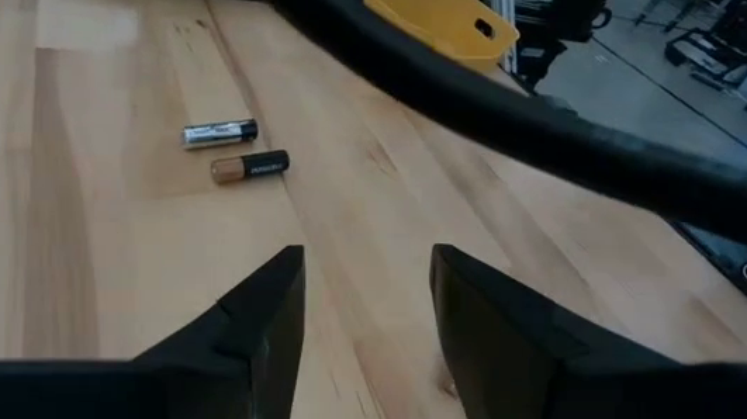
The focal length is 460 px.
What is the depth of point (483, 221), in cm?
32.0
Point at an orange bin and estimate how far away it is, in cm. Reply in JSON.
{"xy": [439, 14], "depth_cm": 50.8}
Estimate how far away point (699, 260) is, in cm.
36.5
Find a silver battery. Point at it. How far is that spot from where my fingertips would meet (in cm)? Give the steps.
Where the fingertips would meet: pixel (364, 266), depth ≈ 11.0 cm
Silver battery: pixel (227, 132), depth ≈ 29.1 cm
Forward = object depth - fingertip depth = 29.1 - 11.0 = 18.1 cm
Right of the fingertips ≈ -7.1 cm
Down from the fingertips ≈ -5.4 cm
Straight-line distance = sqrt(forward^2 + right^2 + down^2) = sqrt(18.1^2 + (-7.1)^2 + (-5.4)^2) = 20.2 cm
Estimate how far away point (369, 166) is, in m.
0.328
